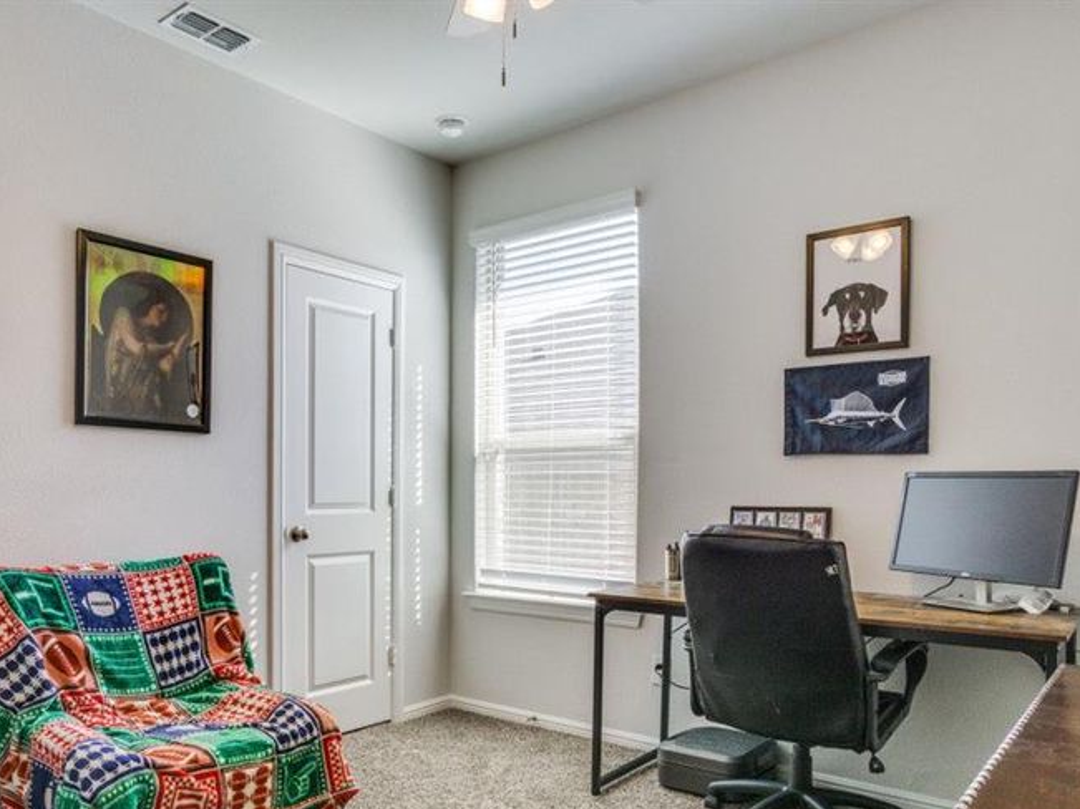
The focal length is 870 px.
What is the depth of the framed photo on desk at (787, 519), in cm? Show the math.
Edge pixels: (728, 522), (832, 522)
Actual span ~ 40.5 cm
Span in pixels = 832 - 728 = 104 px
Depth = focal length * actual span / span in pixels = 870 * 40.5 / 104 = 338.8 cm
